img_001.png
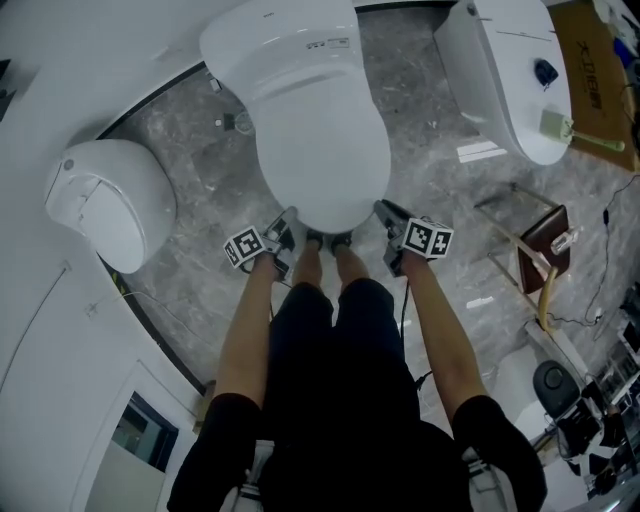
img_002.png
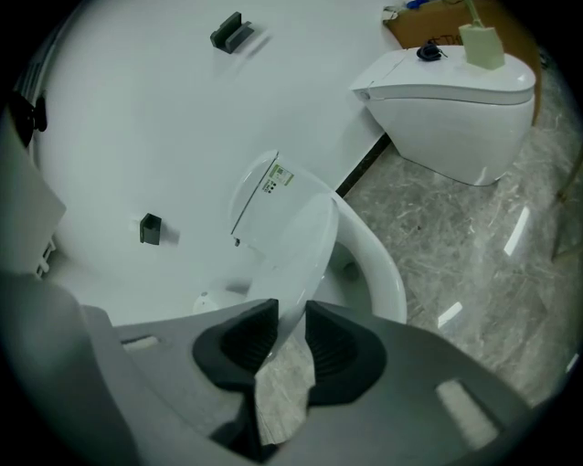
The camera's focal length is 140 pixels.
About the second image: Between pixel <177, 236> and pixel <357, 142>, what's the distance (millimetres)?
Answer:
1344
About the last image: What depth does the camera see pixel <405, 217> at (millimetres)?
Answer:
568
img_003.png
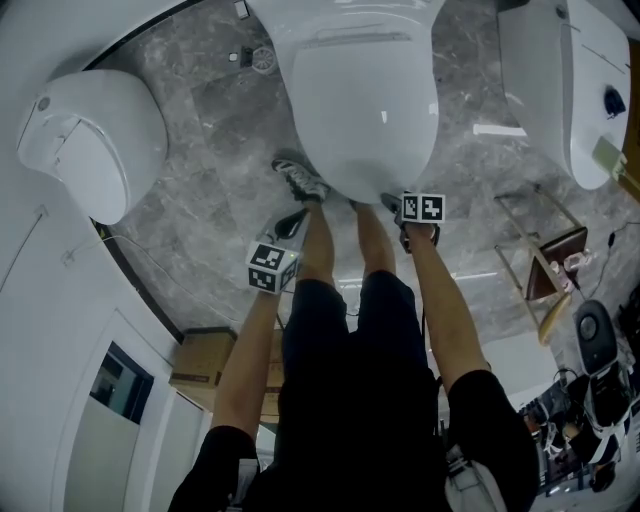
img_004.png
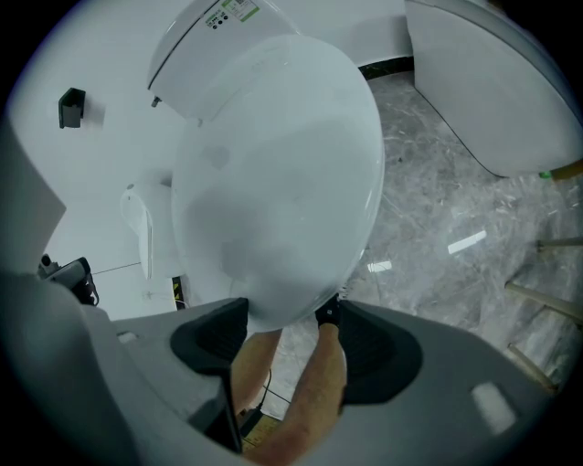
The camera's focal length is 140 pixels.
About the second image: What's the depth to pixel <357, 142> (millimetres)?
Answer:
718
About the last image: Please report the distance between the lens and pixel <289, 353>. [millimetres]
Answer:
564
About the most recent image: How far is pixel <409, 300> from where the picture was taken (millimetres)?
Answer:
359
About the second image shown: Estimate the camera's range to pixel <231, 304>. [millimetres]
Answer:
947
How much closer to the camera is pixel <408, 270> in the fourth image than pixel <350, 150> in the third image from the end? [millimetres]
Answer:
370
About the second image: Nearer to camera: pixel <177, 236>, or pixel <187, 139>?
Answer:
pixel <187, 139>
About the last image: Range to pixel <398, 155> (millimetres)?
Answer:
395
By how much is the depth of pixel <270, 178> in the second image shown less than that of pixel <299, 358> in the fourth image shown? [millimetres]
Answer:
82
